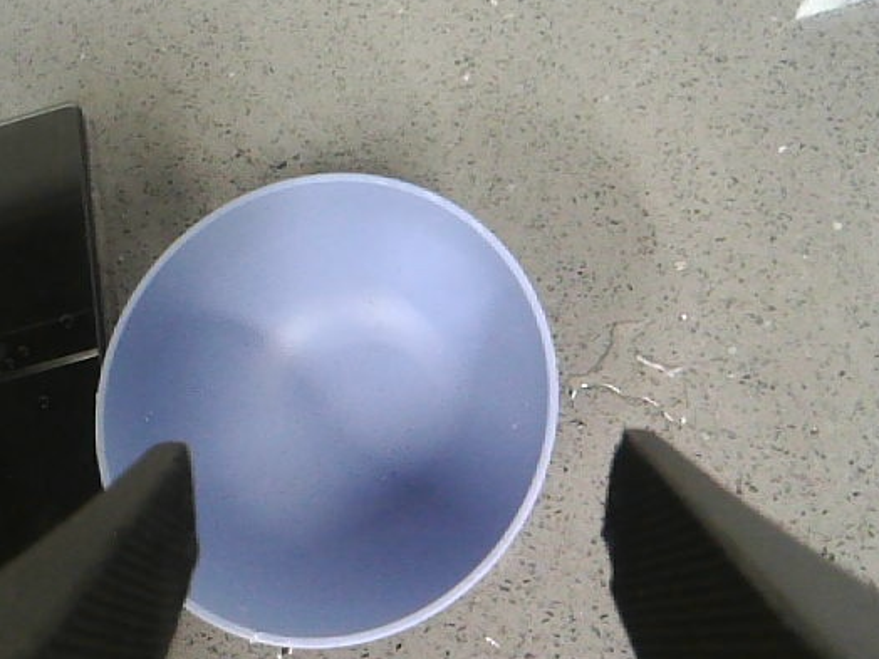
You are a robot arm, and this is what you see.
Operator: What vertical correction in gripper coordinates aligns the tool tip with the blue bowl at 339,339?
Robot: down by 72 mm
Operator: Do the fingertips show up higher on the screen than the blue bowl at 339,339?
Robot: no
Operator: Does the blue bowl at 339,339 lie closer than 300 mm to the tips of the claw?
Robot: yes
